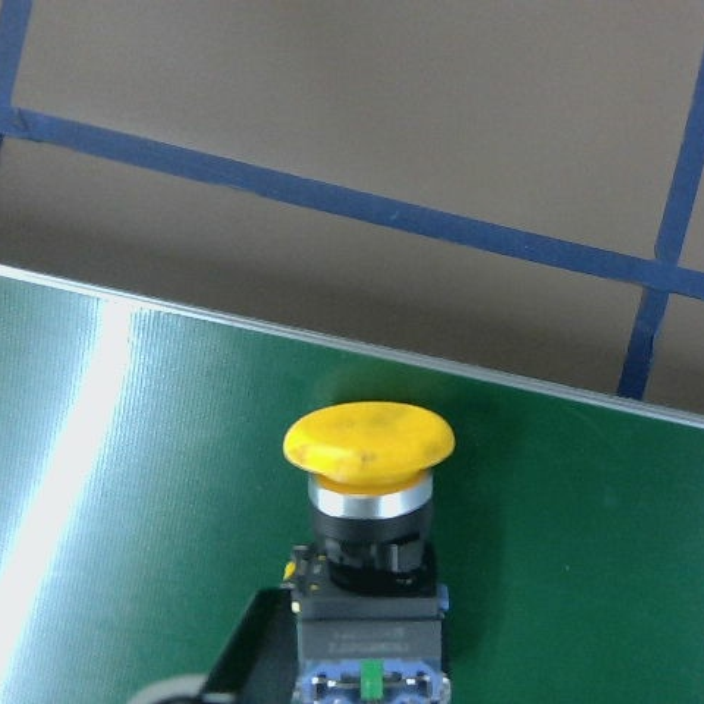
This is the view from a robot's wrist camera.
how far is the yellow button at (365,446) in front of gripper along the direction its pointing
Around 7 millimetres
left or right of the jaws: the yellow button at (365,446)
Left
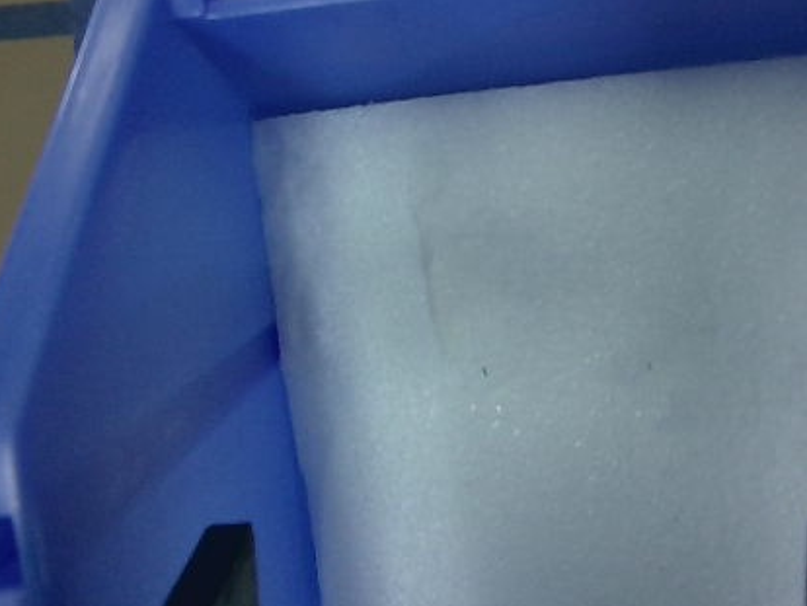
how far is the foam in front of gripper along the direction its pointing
Around 66 millimetres
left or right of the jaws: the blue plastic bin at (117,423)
Left
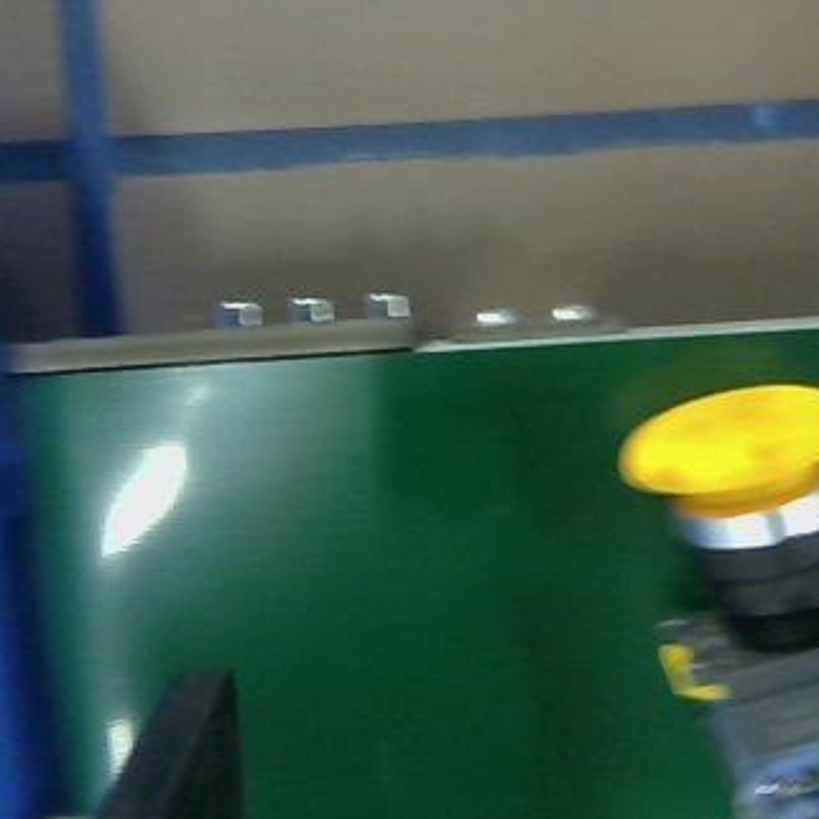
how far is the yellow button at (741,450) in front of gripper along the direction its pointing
Around 60 millimetres
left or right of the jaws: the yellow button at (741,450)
Right
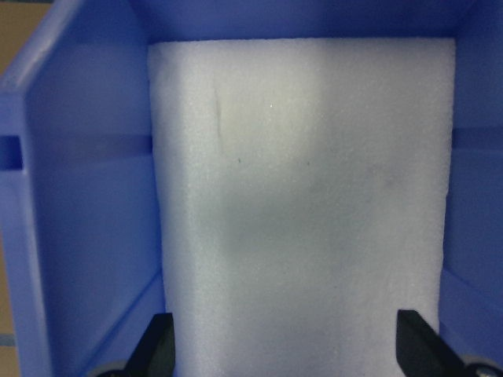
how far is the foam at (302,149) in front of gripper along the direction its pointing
Around 63 millimetres
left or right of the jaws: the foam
Right
